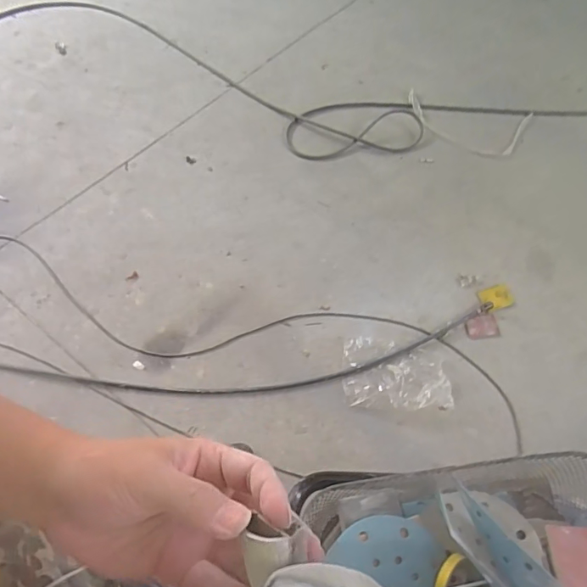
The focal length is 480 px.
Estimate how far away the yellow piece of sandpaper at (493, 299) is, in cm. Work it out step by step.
Opposite edges: (480, 303), (511, 293)
Physical size ≈ 10.7 cm
Size in pixels = √((511 − 480)² + (303 − 293)²) = 33 px
Distance from the camera = focal length × physical size ÷ size in pixels = 480 × 10.7 ÷ 33 = 155.6 cm
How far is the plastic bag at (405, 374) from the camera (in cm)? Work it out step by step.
Opposite edges: (342, 381), (452, 389)
Physical size ≈ 32.2 cm
Size in pixels = √((452 − 342)² + (389 − 381)²) = 110 px
Distance from the camera = focal length × physical size ÷ size in pixels = 480 × 32.2 ÷ 110 = 140.5 cm
